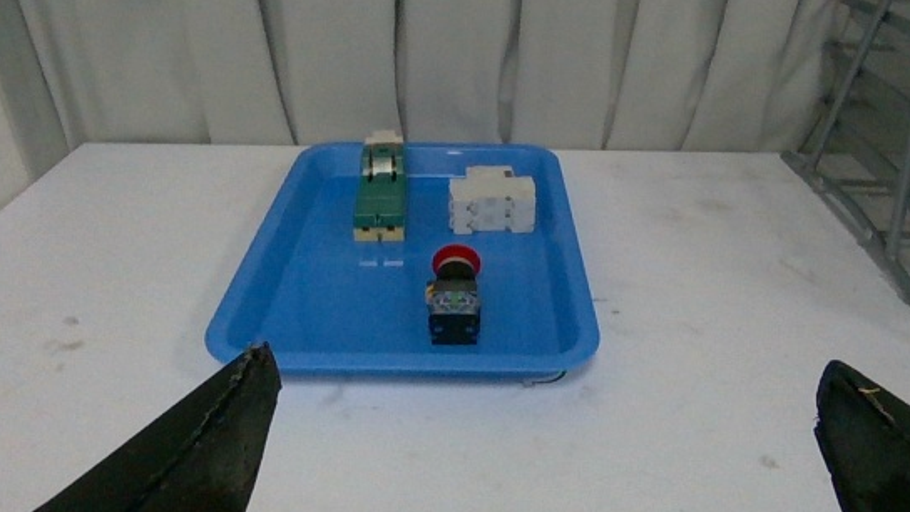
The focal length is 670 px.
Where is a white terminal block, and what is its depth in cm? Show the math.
Position in the image: (494, 199)
Edges: (451, 200), (534, 198)
Apparent span = √((534 - 451)² + (200 - 198)²) = 83 px
Real span ≈ 7.4 cm
Distance from the camera = focal length · real span / apparent span = 670 · 7.4 / 83 = 59.7 cm
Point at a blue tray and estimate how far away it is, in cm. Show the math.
Position in the image: (337, 303)
Edges: (245, 257), (582, 260)
Apparent span = √((582 - 245)² + (260 - 257)²) = 337 px
Real span ≈ 26.2 cm
Distance from the camera = focal length · real span / apparent span = 670 · 26.2 / 337 = 52.1 cm
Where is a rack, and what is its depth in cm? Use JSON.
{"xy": [909, 154], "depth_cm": 52.9}
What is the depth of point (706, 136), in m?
0.742
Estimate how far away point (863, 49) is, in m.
0.606
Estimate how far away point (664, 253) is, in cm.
59.1
